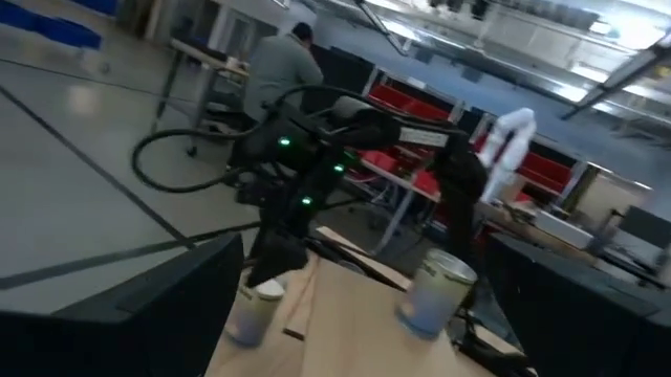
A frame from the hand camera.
closer: the point at (489,31) or the point at (286,307):
the point at (286,307)
distance from camera to the point at (122,59):
16 feet
dist the point at (122,59) to the point at (286,307):
19 feet
the point at (555,154) distance to camera:
15 feet
